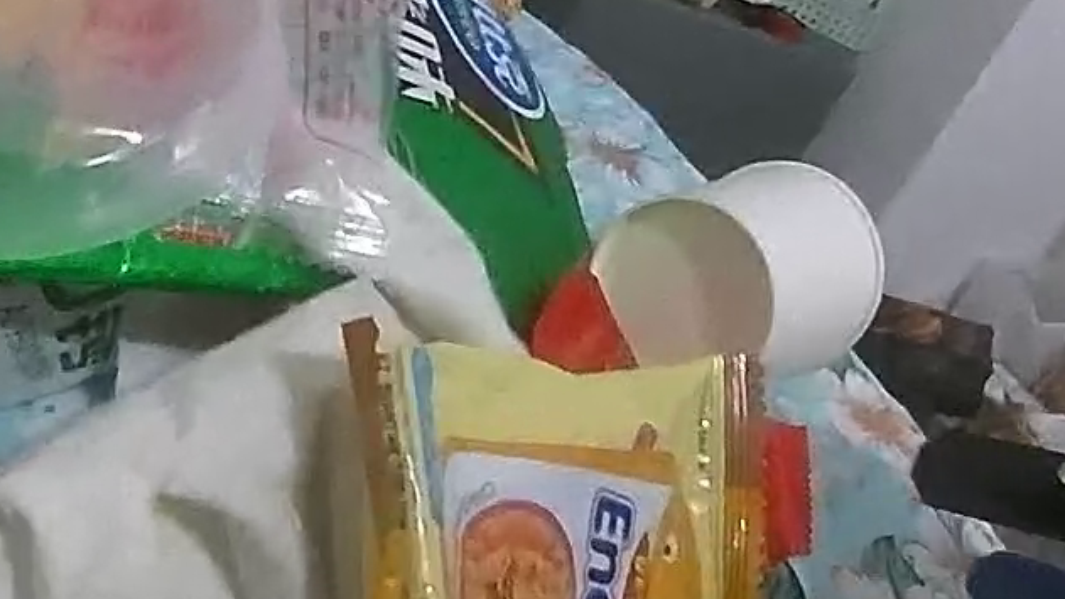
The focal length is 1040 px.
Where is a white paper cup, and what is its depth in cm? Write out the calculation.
Position in the image: (768, 267)
Endpoints: (710, 186), (782, 376)
Span in the image = √((782 - 710)² + (376 - 186)²) = 203 px
True span ≈ 5.4 cm
Depth = focal length × true span / span in the image = 1040 × 5.4 / 203 = 27.7 cm
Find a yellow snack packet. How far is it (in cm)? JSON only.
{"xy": [562, 588], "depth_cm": 18.1}
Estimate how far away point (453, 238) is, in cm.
19.3
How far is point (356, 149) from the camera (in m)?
0.180
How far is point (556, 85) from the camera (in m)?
0.492
